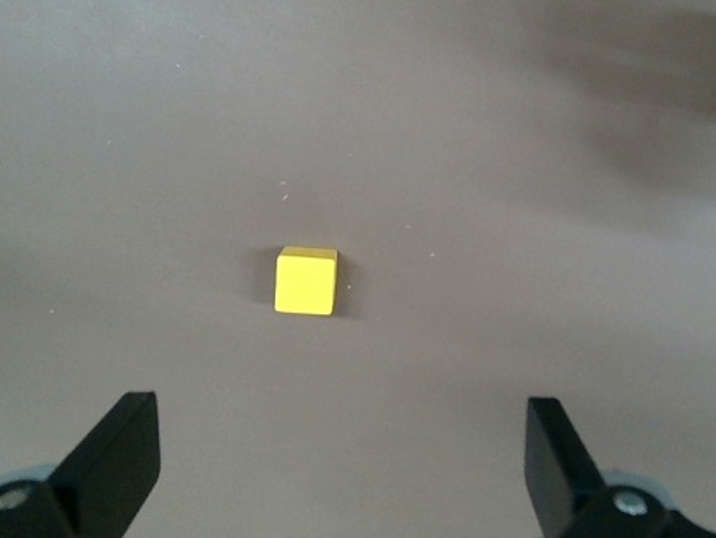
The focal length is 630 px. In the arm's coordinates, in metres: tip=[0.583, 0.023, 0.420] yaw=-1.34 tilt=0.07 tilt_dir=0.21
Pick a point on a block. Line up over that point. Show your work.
Block: pixel (305, 290)
Going straight down, the gripper lands at: (373, 227)
Error right in the picture ~ -0.059 m
Error up in the picture ~ -0.049 m
Picture right, in the arm's axes = (cos(yaw), sin(yaw)) = (cos(-1.34), sin(-1.34)) = (0.229, -0.973)
Picture up, in the arm's axes = (-sin(yaw), cos(yaw)) = (0.973, 0.229)
Move = error right * picture right + error up * picture up = -0.059 * (0.229, -0.973) + (-0.049) * (0.973, 0.229) = (-0.061, 0.046) m
Goal = tip + move = (0.583, 0.023) + (-0.061, 0.046) = (0.522, 0.069) m
Distance to move = sqrt((-0.061)**2 + 0.046**2) = 0.076 m
Lined up before moving (within 0.02 m)? 0.076 >= 0.02, so no
